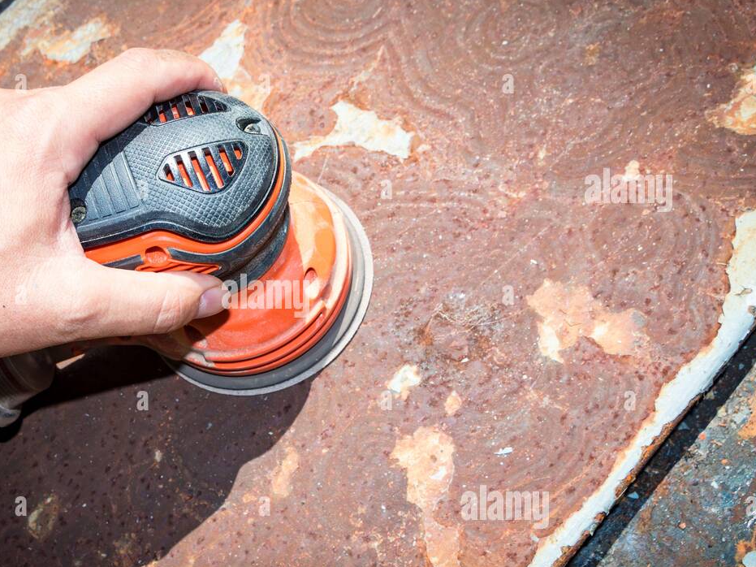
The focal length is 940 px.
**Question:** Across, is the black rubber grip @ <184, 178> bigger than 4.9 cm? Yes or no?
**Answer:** Yes

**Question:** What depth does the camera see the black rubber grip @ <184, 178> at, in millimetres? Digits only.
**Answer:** 388

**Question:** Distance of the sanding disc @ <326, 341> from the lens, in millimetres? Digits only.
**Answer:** 477

